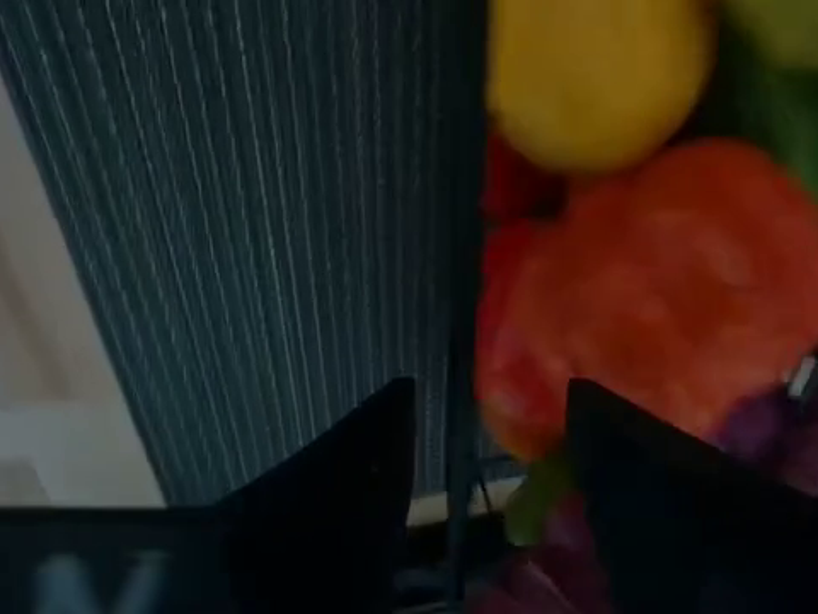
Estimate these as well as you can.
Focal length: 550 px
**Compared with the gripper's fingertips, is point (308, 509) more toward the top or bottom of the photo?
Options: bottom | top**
bottom

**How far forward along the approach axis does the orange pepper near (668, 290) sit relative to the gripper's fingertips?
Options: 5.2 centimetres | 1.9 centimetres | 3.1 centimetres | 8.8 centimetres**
3.1 centimetres

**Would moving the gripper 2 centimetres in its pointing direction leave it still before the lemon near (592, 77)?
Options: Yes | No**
Yes

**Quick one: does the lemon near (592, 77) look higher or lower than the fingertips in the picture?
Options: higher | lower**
higher

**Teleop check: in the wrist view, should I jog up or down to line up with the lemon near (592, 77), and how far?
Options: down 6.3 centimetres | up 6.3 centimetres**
up 6.3 centimetres

